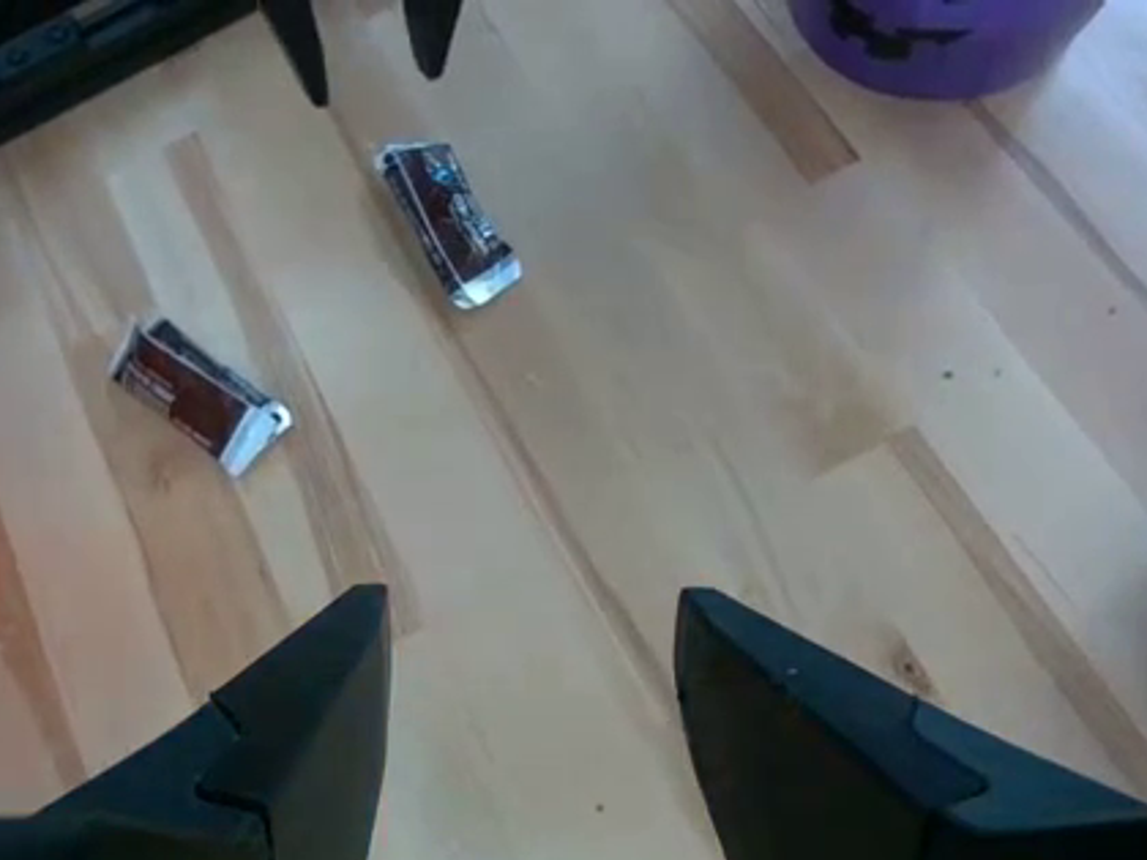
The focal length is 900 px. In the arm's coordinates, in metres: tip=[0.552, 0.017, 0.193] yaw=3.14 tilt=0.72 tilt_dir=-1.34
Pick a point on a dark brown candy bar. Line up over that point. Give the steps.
Dark brown candy bar: at (471, 258)
Going straight down, the gripper lands at: (624, 741)
Offset right in the picture ≈ -0.045 m
Offset up in the picture ≈ 0.172 m
Picture right, in the arm's axes = (cos(yaw), sin(yaw)) = (cos(3.14), sin(3.14)) = (-1.000, 0.002)
Picture up, in the arm's axes = (-sin(yaw), cos(yaw)) = (-0.002, -1.000)
Move = offset right × picture right + offset up × picture up = -0.045 × (-1.000, 0.002) + 0.172 × (-0.002, -1.000) = (0.045, -0.172) m
Target = tip + move = (0.552, 0.017) + (0.045, -0.172) = (0.597, -0.155) m
Length of the move = √(0.045² + (-0.172)²) = 0.178 m
Lined up already (within 0.02 m)? 0.178 ≥ 0.02, so no
